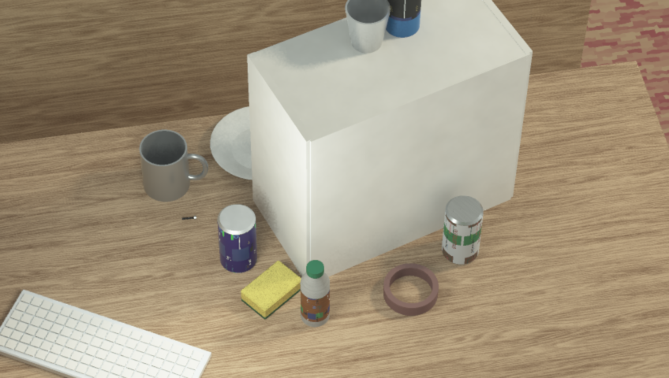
| viewer distance to the bottle located at column 315, row 294 | 3.16 meters. |
| true distance the sponge located at column 271, row 290 to the bottle located at column 315, row 294 | 0.12 meters. |
| Euclidean the spot at pixel column 356, row 221–the mug located at column 167, row 165 | 0.36 meters. |
| the mug located at column 167, row 165 distance from viewpoint | 3.32 meters. |
